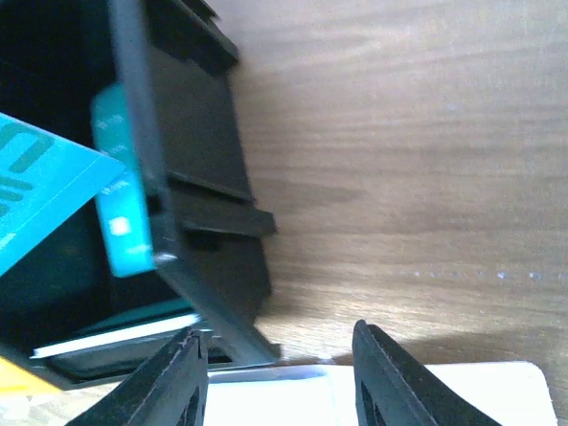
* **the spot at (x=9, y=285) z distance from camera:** 6 inches.
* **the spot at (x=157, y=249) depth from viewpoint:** 4 inches.
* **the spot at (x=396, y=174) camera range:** 6 inches.
